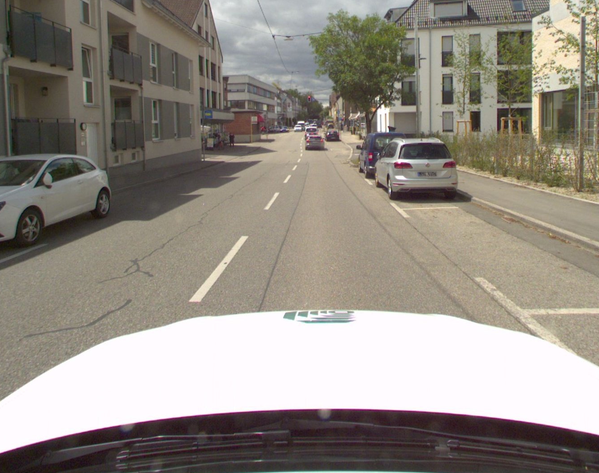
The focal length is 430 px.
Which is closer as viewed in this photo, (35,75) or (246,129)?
(35,75)

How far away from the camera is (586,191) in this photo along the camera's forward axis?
32.2ft

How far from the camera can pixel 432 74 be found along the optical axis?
3226 centimetres

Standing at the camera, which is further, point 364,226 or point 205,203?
point 205,203

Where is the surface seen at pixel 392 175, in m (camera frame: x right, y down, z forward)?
(2.37, -1.55, 11.00)

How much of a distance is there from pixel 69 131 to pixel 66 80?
5.45ft

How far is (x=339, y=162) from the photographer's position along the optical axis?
25.2m

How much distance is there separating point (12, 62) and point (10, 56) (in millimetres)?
278

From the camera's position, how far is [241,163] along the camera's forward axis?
27135 millimetres

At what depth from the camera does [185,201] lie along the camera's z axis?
11486 millimetres

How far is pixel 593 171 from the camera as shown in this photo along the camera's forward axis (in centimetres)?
894

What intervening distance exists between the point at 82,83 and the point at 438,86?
26.4 metres

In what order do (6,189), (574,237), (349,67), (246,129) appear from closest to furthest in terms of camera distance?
(574,237) < (6,189) < (349,67) < (246,129)

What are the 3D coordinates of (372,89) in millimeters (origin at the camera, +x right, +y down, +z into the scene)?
(3751, -7396, 21299)

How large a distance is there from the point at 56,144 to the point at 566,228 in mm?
13566

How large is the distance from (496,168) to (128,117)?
53.2 ft

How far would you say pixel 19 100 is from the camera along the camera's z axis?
14.0 metres

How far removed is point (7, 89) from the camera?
36.8 feet

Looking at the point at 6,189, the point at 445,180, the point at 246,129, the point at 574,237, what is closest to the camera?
the point at 574,237

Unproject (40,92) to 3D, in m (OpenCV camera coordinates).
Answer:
(-8.57, -4.67, 14.01)

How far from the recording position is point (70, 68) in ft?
45.2

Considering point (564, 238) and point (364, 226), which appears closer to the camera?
point (564, 238)

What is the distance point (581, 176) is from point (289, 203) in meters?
6.93
